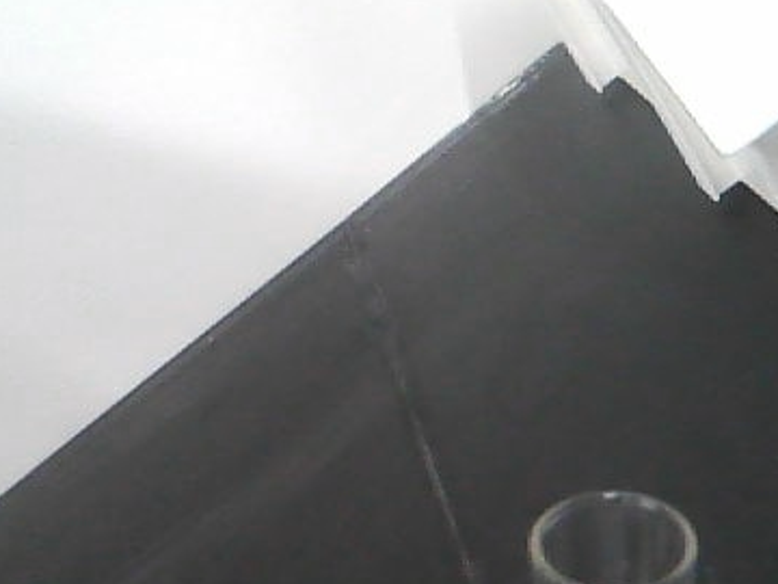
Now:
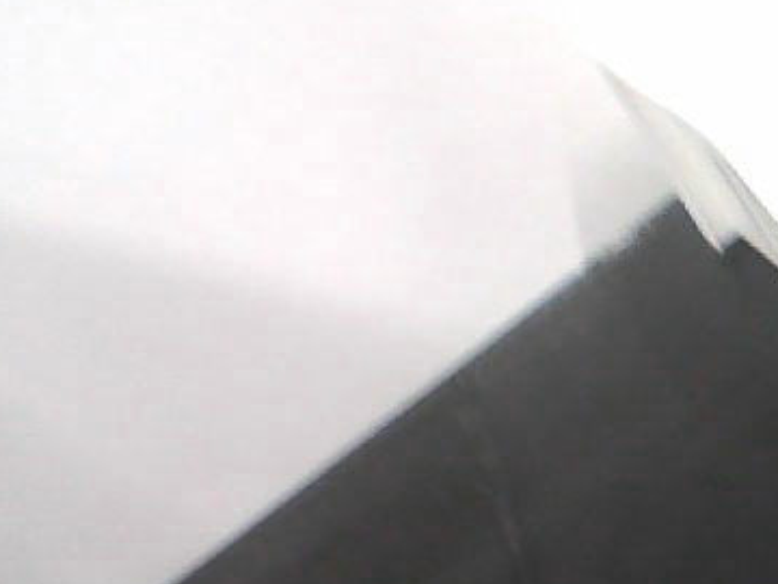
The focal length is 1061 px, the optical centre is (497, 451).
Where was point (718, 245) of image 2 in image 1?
[599, 87]
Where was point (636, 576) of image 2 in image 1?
[516, 403]
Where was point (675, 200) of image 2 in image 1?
[559, 45]
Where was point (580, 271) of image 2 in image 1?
[468, 118]
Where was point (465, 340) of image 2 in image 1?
[352, 189]
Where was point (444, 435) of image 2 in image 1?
[334, 287]
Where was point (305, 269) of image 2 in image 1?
[184, 114]
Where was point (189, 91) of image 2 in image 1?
out of view
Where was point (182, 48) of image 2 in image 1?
out of view
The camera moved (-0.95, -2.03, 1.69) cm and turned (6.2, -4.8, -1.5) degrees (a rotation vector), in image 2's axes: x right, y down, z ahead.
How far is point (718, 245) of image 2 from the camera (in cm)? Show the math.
Match in image 1: (599, 87)
Lens distortion: small
Corrected for the turn = (599, 87) rotated by (-6.2, 4.8, 1.5) degrees = (693, 212)
Shift in y = 212 - 245 = -33 px
Pixels from centre = 212 - 451 = -239 px
Depth = (focal length * move down - pixels from centre * move ahead) / shift = (1061 * (-2.03) - (-239) * 1.69) / (-33) = (-2153.83 - (-403.91)) / (-33) = -1749.92 / (-33) = 53.0 cm
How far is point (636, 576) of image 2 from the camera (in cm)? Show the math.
Match in image 1: (516, 403)
Lens distortion: small
Corrected for the turn = (516, 403) rotated by (-6.2, 4.8, 1.5) degrees = (605, 520)
Shift in y = 520 - 576 = -56 px
Pixels from centre = 520 - 451 = 69 px
Depth = (focal length * move down - pixels from centre * move ahead) / shift = (1061 * (-2.03) - 69 * 1.69) / (-56) = (-2153.83 - 116.61) / (-56) = -2270.44 / (-56) = 40.5 cm
